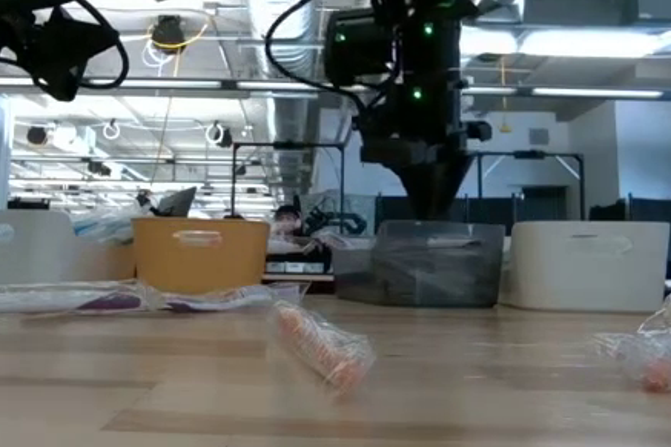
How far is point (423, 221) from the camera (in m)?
0.527
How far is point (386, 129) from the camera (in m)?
0.528
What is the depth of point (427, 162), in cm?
45.9
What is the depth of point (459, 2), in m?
0.466
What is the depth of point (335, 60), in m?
0.504
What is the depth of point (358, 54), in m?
0.494
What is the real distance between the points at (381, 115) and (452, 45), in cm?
9.3
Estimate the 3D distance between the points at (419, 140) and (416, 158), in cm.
2.1
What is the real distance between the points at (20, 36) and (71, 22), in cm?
4.4
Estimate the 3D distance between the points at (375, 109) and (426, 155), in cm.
9.4
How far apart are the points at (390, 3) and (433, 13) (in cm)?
4.5
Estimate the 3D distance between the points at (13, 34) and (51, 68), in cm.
4.1
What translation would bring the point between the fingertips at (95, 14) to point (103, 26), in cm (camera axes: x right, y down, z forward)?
-0.4, -0.1, 2.5
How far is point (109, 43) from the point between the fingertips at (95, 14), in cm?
2.5
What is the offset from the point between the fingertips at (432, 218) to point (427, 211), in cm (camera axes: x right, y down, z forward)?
-1.3, -0.8, -2.9
